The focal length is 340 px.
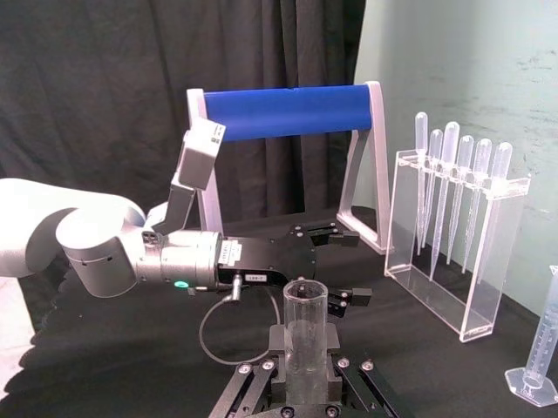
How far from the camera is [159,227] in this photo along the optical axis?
1.006ft

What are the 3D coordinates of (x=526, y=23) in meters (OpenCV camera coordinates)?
(0.473, -0.373, 0.661)

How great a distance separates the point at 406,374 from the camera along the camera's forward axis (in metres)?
0.354

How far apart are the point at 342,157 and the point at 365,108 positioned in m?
0.337

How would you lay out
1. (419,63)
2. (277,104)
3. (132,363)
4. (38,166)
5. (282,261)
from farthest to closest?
(38,166) > (419,63) > (277,104) > (132,363) > (282,261)

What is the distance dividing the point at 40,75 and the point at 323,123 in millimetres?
945

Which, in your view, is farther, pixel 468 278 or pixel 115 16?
pixel 115 16

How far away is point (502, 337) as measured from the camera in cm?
39.5

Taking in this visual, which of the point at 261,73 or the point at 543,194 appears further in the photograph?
the point at 261,73

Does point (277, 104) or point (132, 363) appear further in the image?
point (277, 104)

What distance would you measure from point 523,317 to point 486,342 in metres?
0.079

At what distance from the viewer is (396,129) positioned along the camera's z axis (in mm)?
1120

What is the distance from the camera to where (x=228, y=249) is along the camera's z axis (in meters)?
0.345

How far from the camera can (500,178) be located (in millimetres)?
340

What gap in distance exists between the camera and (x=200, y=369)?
37.2cm

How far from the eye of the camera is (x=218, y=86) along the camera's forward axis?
3.514 ft

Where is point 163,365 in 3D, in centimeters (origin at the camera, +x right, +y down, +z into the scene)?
(-13.2, 16.8, 37.9)

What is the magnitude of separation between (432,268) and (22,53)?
1.198 meters

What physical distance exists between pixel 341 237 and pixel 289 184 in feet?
2.177

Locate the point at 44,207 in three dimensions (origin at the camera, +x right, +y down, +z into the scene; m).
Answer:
(-0.235, -0.007, 0.336)

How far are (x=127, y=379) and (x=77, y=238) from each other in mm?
165

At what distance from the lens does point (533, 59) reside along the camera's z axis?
65.6cm

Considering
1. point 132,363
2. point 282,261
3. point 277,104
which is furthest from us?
point 277,104
